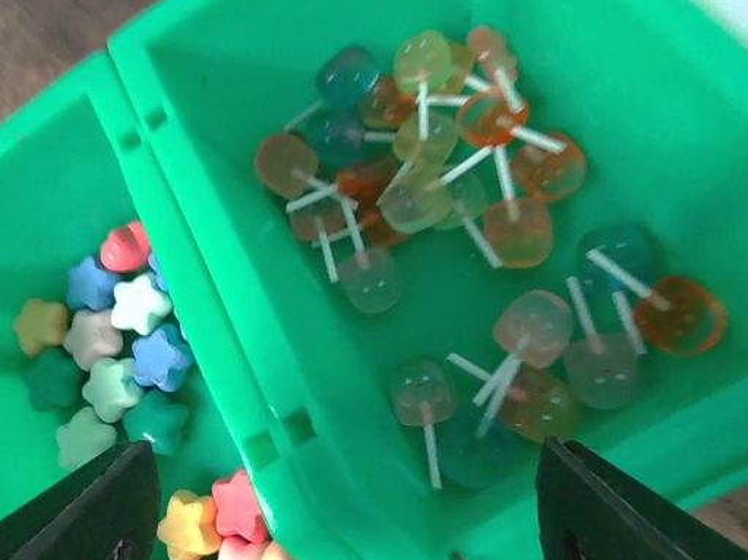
- How far forward of the tool tip is the green plastic tray @ [210, 331], along the tool axis? In m, please.
- Around 0.041 m forward.
- Relative to my fingertips, how far to the side is the green plastic tray @ [210, 331]? In m, please.
- I'd say 0.031 m left.
